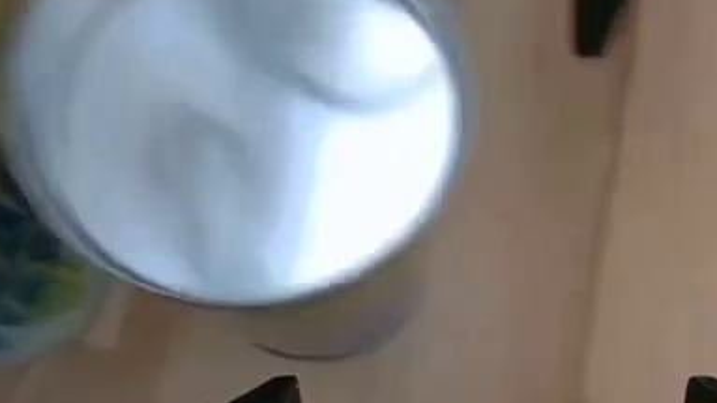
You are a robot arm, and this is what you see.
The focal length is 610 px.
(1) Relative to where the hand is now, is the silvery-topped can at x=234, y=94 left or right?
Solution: Left
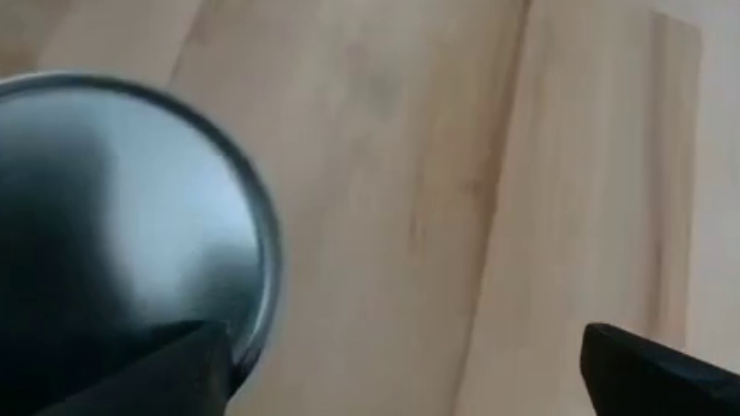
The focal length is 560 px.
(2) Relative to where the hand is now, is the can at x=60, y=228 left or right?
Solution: Left
